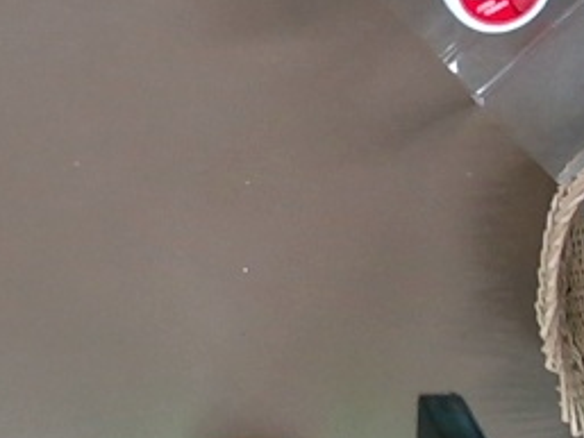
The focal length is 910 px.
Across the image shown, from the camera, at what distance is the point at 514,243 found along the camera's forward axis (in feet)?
2.321

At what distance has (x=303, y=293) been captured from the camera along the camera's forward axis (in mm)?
715

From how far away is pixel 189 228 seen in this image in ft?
2.229

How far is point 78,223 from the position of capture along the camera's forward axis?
67.1 centimetres

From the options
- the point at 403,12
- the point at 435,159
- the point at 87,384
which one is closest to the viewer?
the point at 403,12

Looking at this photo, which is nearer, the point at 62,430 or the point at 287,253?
the point at 287,253

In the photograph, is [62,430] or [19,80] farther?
[62,430]

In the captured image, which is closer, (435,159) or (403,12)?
(403,12)

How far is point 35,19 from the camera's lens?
0.596 metres

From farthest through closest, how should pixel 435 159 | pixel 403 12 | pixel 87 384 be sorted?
pixel 87 384 > pixel 435 159 > pixel 403 12

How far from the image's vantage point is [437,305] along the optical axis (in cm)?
72.9

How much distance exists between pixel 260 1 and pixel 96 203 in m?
0.194

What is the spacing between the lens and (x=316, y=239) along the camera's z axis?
69.3 cm

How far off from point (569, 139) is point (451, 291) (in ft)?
0.518

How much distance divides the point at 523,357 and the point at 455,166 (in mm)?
181

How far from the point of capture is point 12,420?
750 millimetres

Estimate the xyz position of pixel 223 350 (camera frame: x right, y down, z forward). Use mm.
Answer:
(-55, 103, 734)

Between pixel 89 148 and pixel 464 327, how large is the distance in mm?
325

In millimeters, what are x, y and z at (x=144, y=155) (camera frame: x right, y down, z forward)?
(-107, -46, 649)

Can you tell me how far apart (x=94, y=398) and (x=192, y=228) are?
0.175 meters

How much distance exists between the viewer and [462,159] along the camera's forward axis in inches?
26.41

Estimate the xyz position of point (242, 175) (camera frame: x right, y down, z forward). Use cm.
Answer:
(-3.7, -3.2, 66.3)

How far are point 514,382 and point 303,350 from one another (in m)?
0.174
